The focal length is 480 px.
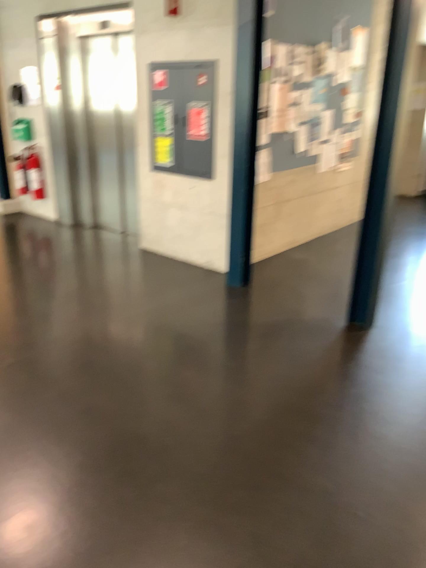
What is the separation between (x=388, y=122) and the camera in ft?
9.88

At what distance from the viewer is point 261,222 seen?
4.58m

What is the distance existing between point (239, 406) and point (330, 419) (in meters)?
0.47

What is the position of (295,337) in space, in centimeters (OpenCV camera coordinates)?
(56, 40, 322)

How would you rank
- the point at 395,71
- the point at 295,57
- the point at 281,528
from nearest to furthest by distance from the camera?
the point at 281,528
the point at 395,71
the point at 295,57

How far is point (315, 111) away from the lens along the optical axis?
4949 mm

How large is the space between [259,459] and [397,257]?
3.40 m

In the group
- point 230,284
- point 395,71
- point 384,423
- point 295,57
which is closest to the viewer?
point 384,423

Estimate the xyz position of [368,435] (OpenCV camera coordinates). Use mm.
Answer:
(760, 764, 2312)

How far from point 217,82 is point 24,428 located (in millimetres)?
3013

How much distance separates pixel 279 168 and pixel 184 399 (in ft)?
9.14

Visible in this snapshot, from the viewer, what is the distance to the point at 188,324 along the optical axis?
3.38 metres

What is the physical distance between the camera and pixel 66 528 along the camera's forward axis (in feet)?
5.85

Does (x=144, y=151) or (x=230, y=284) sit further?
(x=144, y=151)

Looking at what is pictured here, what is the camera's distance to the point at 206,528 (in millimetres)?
1794

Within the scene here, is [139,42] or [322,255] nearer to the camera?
[139,42]

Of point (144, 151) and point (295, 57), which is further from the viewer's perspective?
point (144, 151)

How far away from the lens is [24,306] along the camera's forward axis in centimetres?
360

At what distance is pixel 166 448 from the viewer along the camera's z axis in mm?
2195

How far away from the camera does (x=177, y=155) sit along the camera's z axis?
4438mm

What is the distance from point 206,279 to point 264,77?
5.92 feet

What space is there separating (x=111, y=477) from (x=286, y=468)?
759 millimetres

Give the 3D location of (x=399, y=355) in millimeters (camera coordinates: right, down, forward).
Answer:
(1199, 495, 3045)
